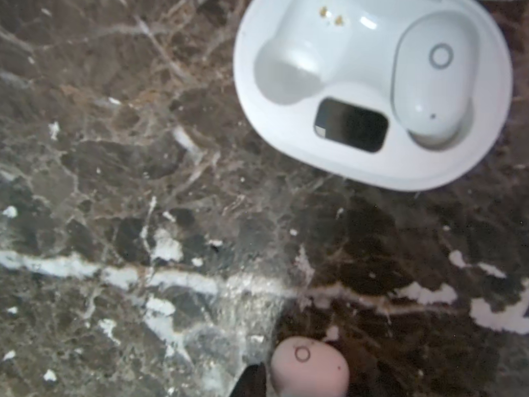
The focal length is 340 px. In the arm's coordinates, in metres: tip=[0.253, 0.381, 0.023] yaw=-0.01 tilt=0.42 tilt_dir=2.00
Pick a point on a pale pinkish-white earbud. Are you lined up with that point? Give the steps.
Pale pinkish-white earbud: pixel (310, 377)
Spot straight below the gripper: (309, 382)
Error right in the picture ≈ 0.001 m
Error up in the picture ≈ 0.003 m
Picture right, in the arm's axes = (cos(yaw), sin(yaw)) = (cos(-0.01), sin(-0.01)) = (1.000, -0.010)
Picture up, in the arm's axes = (-sin(yaw), cos(yaw)) = (0.010, 1.000)
Move = error right * picture right + error up * picture up = 0.001 * (1.000, -0.010) + 0.003 * (0.010, 1.000) = (0.001, 0.003) m
Target = tip + move = (0.253, 0.381) + (0.001, 0.003) = (0.254, 0.384) m
Length of the move = sqrt(0.001^2 + 0.003^2) = 0.003 m
Lined up (within 0.02 m)? 0.003 < 0.02, so yes
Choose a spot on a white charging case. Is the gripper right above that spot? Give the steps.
White charging case: pixel (374, 81)
Spot straight below the gripper: (309, 382)
Error right in the picture ≈ 0.016 m
Error up in the picture ≈ 0.072 m
Picture right, in the arm's axes = (cos(yaw), sin(yaw)) = (cos(-0.01), sin(-0.01)) = (1.000, -0.010)
Picture up, in the arm's axes = (-sin(yaw), cos(yaw)) = (0.010, 1.000)
Move = error right * picture right + error up * picture up = 0.016 * (1.000, -0.010) + 0.072 * (0.010, 1.000) = (0.017, 0.072) m
Target = tip + move = (0.253, 0.381) + (0.017, 0.072) = (0.270, 0.453) m
Length of the move = sqrt(0.017^2 + 0.072^2) = 0.074 m
Lined up (within 0.02 m)? 0.074 >= 0.02, so no
